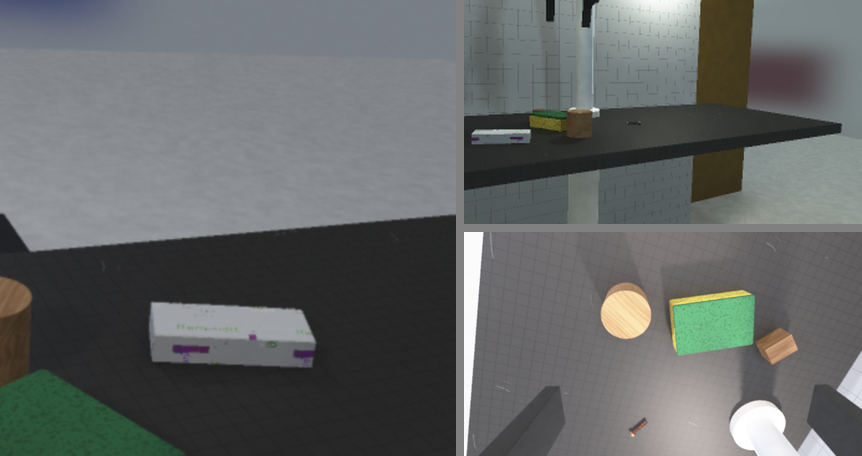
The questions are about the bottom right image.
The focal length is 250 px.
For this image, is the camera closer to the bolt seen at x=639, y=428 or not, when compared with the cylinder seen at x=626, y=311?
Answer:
No
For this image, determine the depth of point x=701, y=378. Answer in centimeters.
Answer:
39.1 centimeters
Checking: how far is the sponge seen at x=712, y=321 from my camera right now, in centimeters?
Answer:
32.1 centimeters
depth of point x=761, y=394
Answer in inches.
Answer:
16.5 inches
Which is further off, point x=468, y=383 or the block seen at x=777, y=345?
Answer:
Point x=468, y=383
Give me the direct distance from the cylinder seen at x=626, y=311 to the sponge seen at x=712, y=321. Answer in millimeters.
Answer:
111 millimeters
